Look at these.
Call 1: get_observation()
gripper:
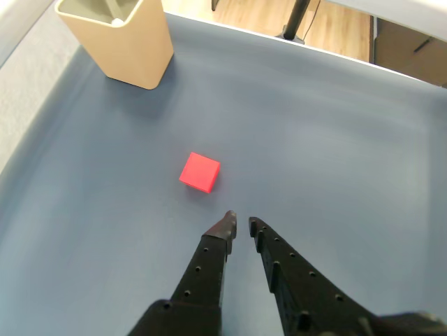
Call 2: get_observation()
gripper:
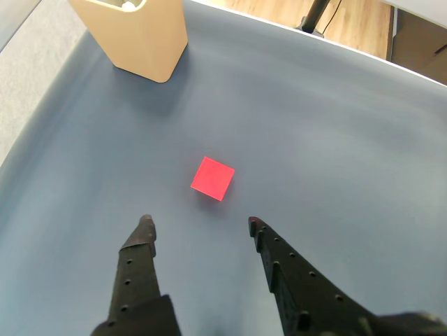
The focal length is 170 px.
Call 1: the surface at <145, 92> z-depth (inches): 12.0
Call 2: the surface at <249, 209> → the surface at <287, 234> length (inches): 2.3
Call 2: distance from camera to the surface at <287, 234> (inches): 9.0
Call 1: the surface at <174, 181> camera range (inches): 10.6
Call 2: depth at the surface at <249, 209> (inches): 9.2
